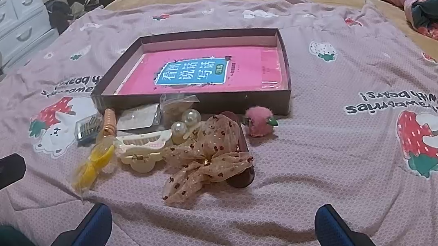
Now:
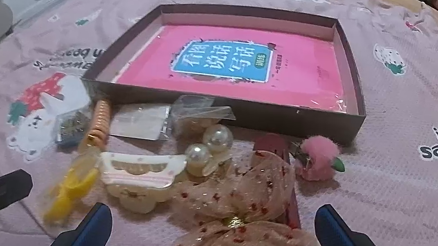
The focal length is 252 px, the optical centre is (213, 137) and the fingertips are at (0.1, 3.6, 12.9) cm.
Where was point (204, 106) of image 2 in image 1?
[179, 96]
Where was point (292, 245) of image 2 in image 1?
[239, 159]
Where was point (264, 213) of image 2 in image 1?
[222, 149]
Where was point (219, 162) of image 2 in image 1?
[193, 130]
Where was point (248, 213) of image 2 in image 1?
[213, 154]
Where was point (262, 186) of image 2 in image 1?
[219, 135]
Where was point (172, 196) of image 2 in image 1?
[165, 155]
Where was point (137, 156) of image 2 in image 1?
[139, 135]
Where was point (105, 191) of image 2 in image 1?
[119, 163]
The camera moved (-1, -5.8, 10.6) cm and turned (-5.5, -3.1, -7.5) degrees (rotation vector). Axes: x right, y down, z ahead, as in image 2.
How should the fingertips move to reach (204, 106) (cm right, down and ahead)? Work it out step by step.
Match in image 1: (179, 96)
Lens distortion: small
With the camera's turn undone = (179, 96) rotated by (5.5, 3.1, 7.5) degrees = (200, 68)
Disparity in y = 68 - 106 = -38 px
Pixels from centre = 68 - 137 = -69 px
Depth = (focal length * move down - pixels from centre * move ahead) / disparity = (252 * (-5.8) - (-69) * 10.6) / (-38) = (-1461.6 - (-731.4)) / (-38) = -730.2 / (-38) = 19.2 cm
Right of the camera = (x - centre x) * depth / focal length = (204 - 213) * 19.2 / 252 = -0.7 cm
Down from the camera = (y - centre y) * depth / focal length = (106 - 137) * 19.2 / 252 = -2.4 cm
Offset = (right, down, depth) - fingertips = (-0.7, -2.4, 19.2) - (0.1, 3.6, 12.9) = (-0.8, -6.0, 6.3) cm
Between the fingers? no
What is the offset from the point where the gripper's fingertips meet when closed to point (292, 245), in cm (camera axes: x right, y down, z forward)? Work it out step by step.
Match in image 1: (239, 159)
Lens distortion: too large to triangulate
Depth by eye ~ 12.6 cm
Right of the camera ~ 4.4 cm
Down from the camera ~ 6.0 cm
Offset = (right, down, depth) - fingertips = (4.4, 6.0, 12.6) - (0.1, 3.6, 12.9) = (4.3, 2.4, -0.3) cm
Between the fingers? no
